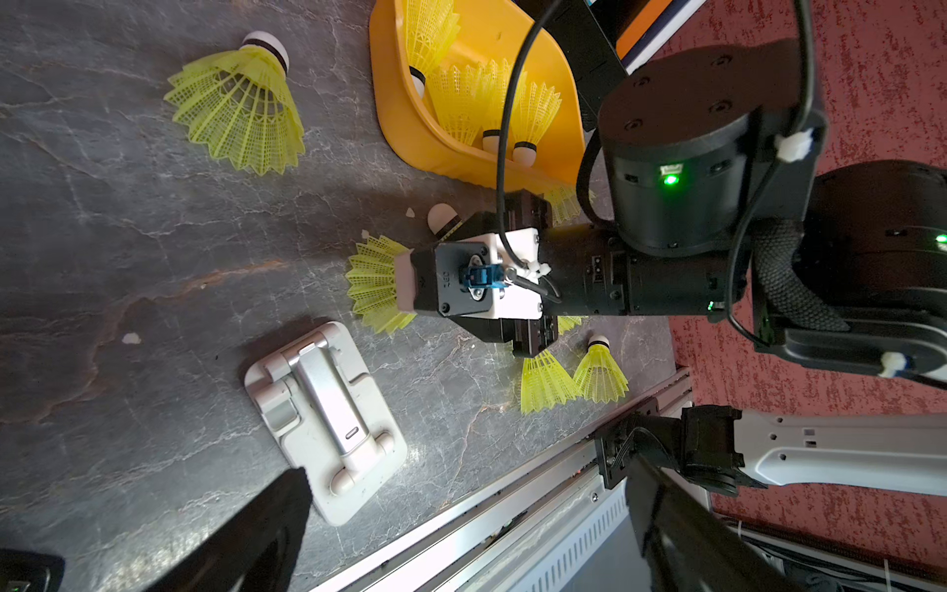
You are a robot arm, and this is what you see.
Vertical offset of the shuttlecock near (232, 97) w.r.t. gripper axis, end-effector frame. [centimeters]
Up 9.7 cm.
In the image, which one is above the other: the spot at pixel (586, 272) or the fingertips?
The spot at pixel (586, 272).
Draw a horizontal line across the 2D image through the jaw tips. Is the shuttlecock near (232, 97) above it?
Yes.
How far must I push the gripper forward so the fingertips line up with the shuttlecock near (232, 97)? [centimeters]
Around 17.5 cm.
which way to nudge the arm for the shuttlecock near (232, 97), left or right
Left.
